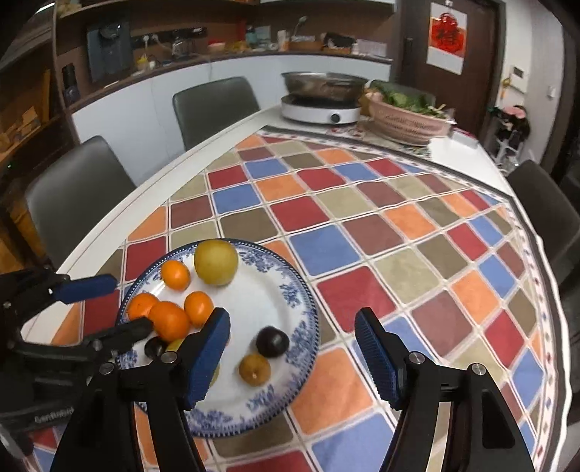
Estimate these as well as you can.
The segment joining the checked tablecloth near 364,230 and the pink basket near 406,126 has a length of 378 mm.
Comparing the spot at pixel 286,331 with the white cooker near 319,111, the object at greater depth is the white cooker near 319,111.
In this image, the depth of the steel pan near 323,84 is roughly 512 mm.
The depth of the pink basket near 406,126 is 489 mm.
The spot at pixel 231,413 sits 144 mm from the camera.
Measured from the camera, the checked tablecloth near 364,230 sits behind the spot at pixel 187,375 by 243 mm.
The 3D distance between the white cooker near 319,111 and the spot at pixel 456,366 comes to 622 mm.
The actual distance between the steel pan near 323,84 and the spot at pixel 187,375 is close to 643 mm.
